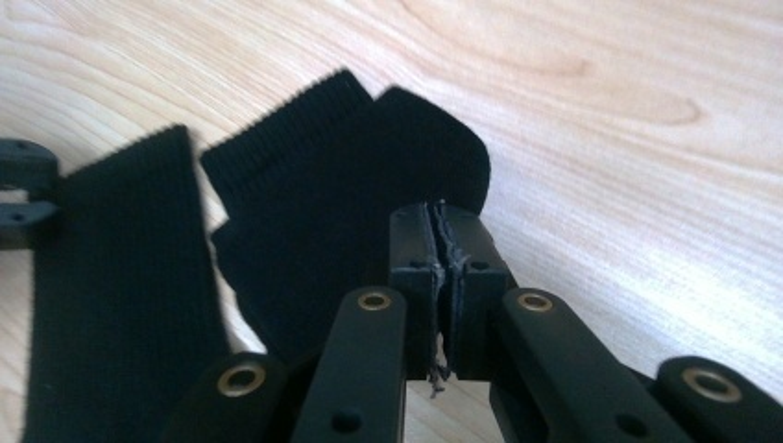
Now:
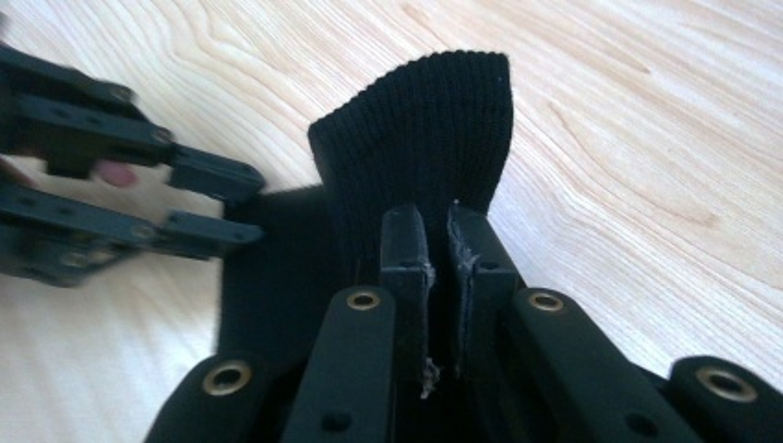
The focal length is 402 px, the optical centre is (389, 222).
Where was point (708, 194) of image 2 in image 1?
[576, 39]
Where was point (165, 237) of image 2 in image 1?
moved
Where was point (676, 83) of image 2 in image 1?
out of view
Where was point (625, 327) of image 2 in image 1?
[496, 214]
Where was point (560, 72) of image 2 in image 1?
out of view
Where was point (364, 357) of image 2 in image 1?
on the gripper
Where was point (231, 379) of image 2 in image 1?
on the gripper
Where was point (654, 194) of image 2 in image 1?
[515, 56]
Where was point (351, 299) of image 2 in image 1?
on the gripper
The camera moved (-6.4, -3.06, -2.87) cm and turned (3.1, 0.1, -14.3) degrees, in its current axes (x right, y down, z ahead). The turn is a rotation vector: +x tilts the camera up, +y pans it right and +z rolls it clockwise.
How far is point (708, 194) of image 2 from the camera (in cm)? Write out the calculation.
Same point in image 1: (576, 39)
Lens distortion: small
Without the rotation = (576, 39) rotated by (-3.1, -0.1, 14.3) degrees = (607, 115)
Parallax in x = 607 − 708 = -101 px
Pixels from centre = 607 − 389 = 218 px
Depth = (focal length × move right − pixels from centre × move ahead) ÷ parallax = (402 × (-6.4) − 218 × (-2.87)) ÷ (-101) = (-2572.8 − (-625.66)) ÷ (-101) = -1947.14 ÷ (-101) = 19.3 cm
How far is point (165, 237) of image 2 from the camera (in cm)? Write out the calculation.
Same point in image 1: it moved, so can't triangulate
Estimated depth ≈ 15.4 cm
